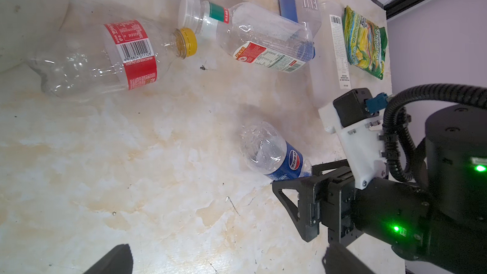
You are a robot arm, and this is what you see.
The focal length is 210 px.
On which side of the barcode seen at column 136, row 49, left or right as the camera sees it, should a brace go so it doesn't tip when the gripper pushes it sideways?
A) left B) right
A)
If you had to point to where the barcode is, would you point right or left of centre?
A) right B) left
B)
